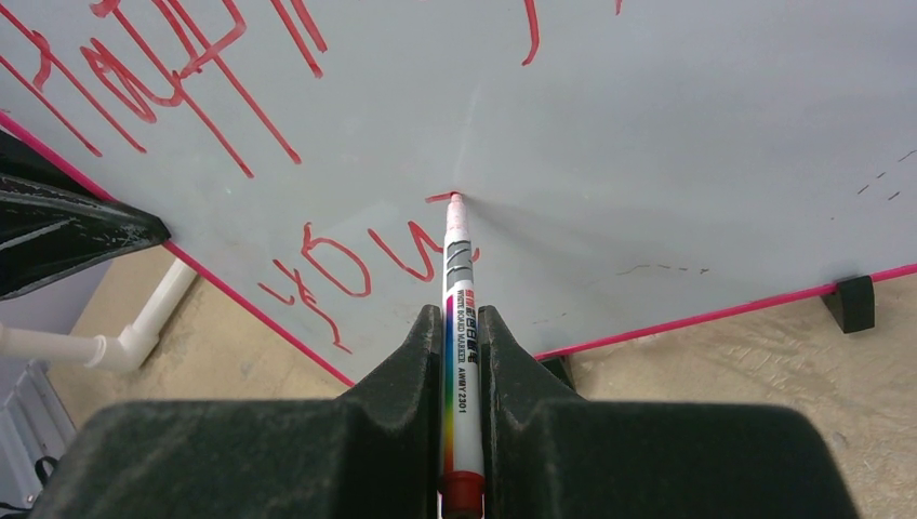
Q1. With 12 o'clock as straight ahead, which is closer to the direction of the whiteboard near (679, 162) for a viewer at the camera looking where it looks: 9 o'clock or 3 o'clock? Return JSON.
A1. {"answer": "3 o'clock"}

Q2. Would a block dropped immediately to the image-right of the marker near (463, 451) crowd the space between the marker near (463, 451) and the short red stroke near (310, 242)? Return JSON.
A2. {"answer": "no"}

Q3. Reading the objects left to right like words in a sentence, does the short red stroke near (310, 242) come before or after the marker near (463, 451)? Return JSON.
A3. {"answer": "before"}

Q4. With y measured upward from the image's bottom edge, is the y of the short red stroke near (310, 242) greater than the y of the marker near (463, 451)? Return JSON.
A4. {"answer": "yes"}

